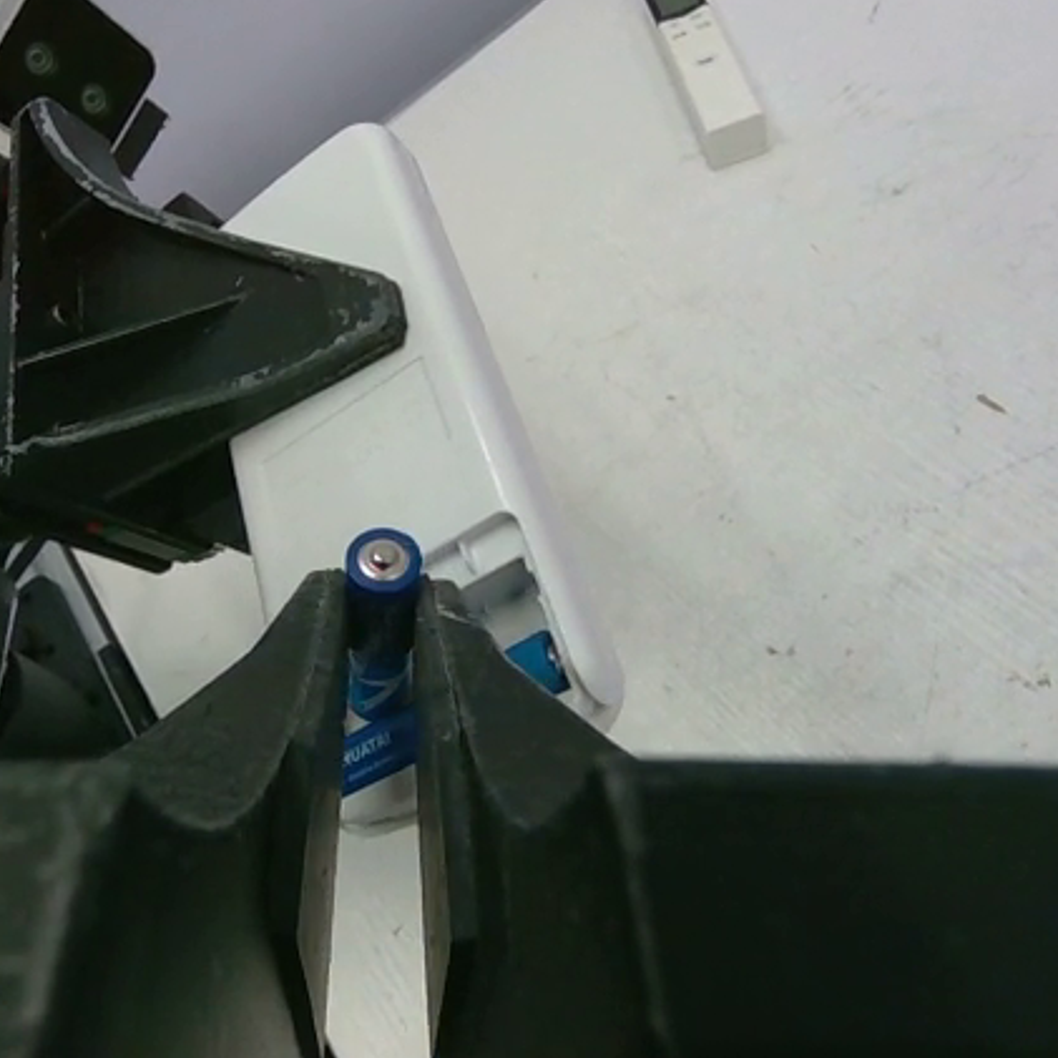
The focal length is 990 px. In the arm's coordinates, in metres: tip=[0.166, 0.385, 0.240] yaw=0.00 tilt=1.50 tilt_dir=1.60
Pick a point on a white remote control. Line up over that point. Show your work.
White remote control: at (714, 91)
Where the gripper would land: (380, 603)
Offset right in the picture ~ 0.091 m
Offset up in the picture ~ 0.377 m
Picture right, in the arm's axes = (cos(yaw), sin(yaw)) = (cos(0.00), sin(0.00)) = (1.000, 0.000)
Picture up, in the arm's axes = (-sin(yaw), cos(yaw)) = (0.000, 1.000)
Move = offset right * picture right + offset up * picture up = 0.091 * (1.000, 0.000) + 0.377 * (0.000, 1.000) = (0.091, 0.377) m
Target = tip + move = (0.166, 0.385) + (0.091, 0.377) = (0.257, 0.762) m
Length of the move = sqrt(0.091**2 + 0.377**2) = 0.388 m
Already lined up (within 0.02 m)? 0.388 >= 0.02, so no
